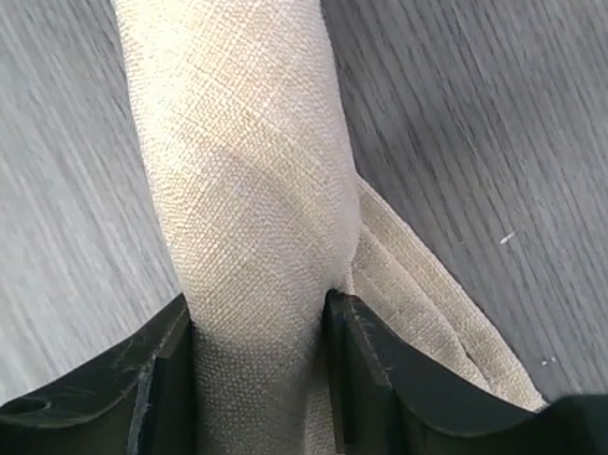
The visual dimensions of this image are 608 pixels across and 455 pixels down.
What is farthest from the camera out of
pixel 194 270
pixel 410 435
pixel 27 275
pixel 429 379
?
pixel 27 275

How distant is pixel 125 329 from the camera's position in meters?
0.164

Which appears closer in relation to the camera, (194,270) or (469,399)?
(469,399)

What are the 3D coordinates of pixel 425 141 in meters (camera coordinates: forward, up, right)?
(0.145, 0.021, 0.030)

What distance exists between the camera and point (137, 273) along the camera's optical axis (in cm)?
16.1

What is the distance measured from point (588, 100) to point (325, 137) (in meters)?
0.065

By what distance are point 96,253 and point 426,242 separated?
9.1 centimetres

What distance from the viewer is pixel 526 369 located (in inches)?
5.96

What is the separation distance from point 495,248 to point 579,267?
21 millimetres

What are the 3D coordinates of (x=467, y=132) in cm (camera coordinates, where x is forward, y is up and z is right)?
(14.3, 2.3, 4.0)

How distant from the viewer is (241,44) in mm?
118

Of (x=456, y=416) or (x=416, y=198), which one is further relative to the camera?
(x=416, y=198)

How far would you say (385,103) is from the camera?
0.145 m

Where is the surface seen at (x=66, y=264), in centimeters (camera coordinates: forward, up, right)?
(16.3, -1.1, -6.9)

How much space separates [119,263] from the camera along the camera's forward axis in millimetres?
161

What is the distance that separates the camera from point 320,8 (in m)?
0.143

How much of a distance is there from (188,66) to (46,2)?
0.203ft

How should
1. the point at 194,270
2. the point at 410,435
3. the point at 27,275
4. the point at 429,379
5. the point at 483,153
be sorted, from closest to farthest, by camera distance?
the point at 410,435, the point at 429,379, the point at 194,270, the point at 483,153, the point at 27,275

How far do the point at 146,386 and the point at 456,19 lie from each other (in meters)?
0.110

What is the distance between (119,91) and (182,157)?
4.7 cm

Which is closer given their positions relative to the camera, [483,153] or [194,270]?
[194,270]

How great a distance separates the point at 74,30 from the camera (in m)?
0.151

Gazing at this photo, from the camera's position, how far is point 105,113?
15.4 cm
